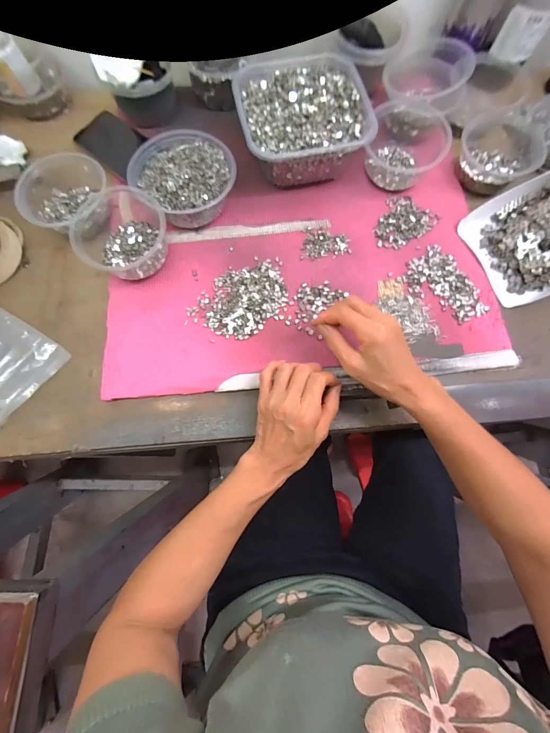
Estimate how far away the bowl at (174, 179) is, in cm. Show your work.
Edges: (143, 143), (219, 215)
Actual size ~ 14.7 cm
Size in pixels = sqrt((219 - 143)**2 + (215 - 143)**2) = 105 px
Focal length ~ 320 px
Depth = focal length * actual size / size in pixels = 320 * 14.7 / 105 = 44.8 cm
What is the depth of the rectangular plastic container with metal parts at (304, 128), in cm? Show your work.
Edges: (243, 133), (371, 104)
Actual size ~ 19.2 cm
Size in pixels = sqrt((371 - 243)**2 + (133 - 104)**2) = 131 px
Depth = focal length * actual size / size in pixels = 320 * 19.2 / 131 = 46.9 cm
